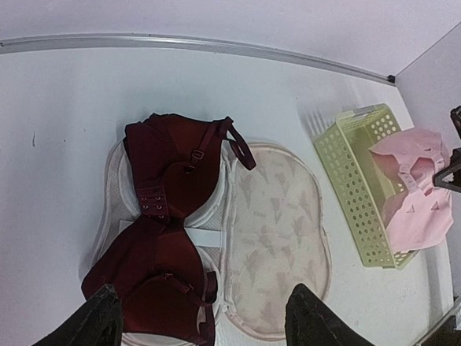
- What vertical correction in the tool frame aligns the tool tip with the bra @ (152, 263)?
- down 5.9 inches
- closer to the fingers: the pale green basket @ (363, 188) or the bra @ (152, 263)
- the bra
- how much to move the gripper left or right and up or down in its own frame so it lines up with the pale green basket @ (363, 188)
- right 10.3 inches / down 4.7 inches
